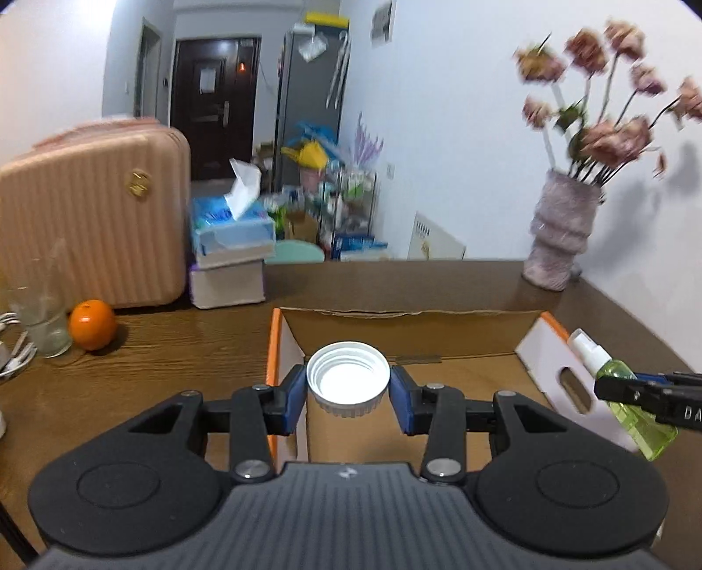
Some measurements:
How much farther into the scene does the point at <519, 121> lie than the white screw cap @ <348, 378>? Answer in metres. No need to be exact. Reply in plain English. The distance from the camera to the point at <519, 121> minus the distance to the white screw cap @ <348, 378> comes out to 0.71 m.
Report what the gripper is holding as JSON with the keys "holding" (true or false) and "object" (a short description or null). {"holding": true, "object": "round white lid"}
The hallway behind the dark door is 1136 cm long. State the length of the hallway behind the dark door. 1136 cm
Does the pink suitcase @ <91, 219> or the point at <402, 94> sit farther from the camera? Reply in plain English. Of the pink suitcase @ <91, 219> and the point at <402, 94>, the more distant from the viewpoint is the point at <402, 94>.
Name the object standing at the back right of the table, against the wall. It is a textured vase holding dusty pink flowers.
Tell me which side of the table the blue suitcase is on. The suitcase is pink rather than blue, and it is on the left side of the table.
What's the range from the camera to the carton @ <410, 336>? Answer in metres. No need to be exact. Reply in plain English. Along the camera's viewing axis, the carton @ <410, 336> is 0.35 m out.
I'd like the distance from the camera to the point at <252, 113>. Answer in metres. No need to be exact. Reply in plain English. The camera sees the point at <252, 113> at a depth of 3.78 m.
